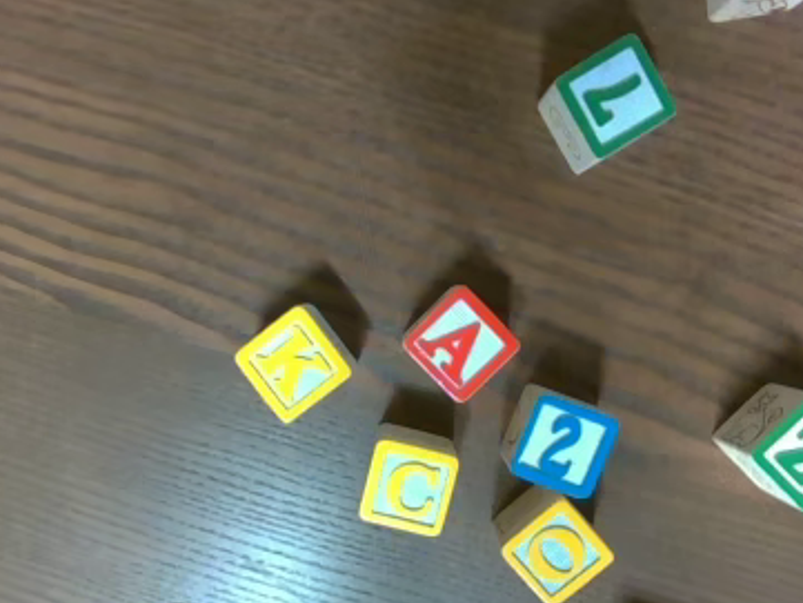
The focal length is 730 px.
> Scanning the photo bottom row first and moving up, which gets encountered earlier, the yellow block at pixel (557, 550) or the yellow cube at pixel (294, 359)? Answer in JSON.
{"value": "the yellow block"}
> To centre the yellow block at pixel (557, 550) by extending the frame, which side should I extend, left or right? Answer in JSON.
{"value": "right"}
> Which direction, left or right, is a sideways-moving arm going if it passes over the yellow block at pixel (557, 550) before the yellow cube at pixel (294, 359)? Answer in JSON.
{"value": "left"}
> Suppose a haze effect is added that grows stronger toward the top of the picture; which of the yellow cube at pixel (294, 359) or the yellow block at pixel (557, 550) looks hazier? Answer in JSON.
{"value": "the yellow cube"}
